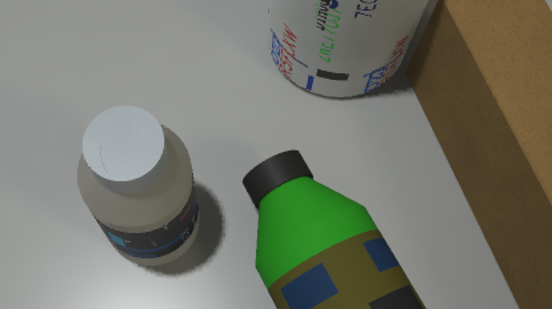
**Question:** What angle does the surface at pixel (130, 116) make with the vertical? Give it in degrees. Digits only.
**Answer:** 90

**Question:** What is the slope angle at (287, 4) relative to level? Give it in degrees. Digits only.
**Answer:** 90

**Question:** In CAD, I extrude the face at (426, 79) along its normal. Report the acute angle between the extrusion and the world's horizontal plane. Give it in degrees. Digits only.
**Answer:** 0

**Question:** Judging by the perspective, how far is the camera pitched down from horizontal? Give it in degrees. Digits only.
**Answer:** 68

